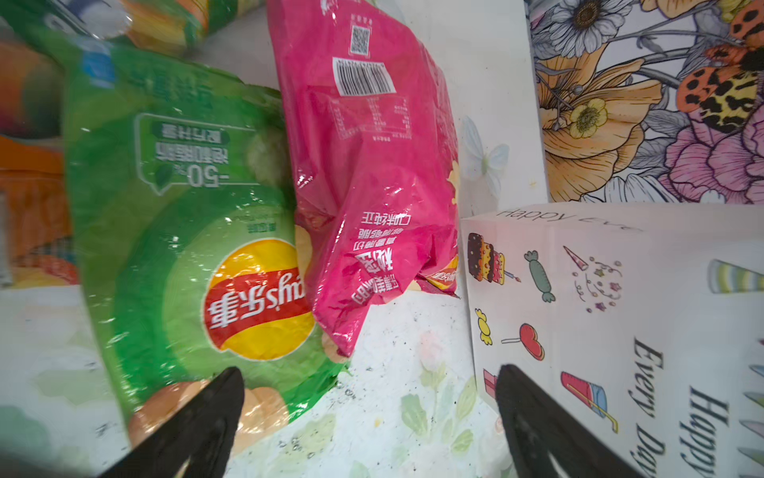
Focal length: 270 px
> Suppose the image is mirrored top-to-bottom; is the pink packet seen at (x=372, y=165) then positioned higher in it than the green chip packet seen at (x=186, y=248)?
no
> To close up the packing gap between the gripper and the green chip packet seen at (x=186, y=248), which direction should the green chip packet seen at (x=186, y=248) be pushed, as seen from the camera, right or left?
right
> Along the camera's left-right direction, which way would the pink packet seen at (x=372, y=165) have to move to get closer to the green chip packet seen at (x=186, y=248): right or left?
left
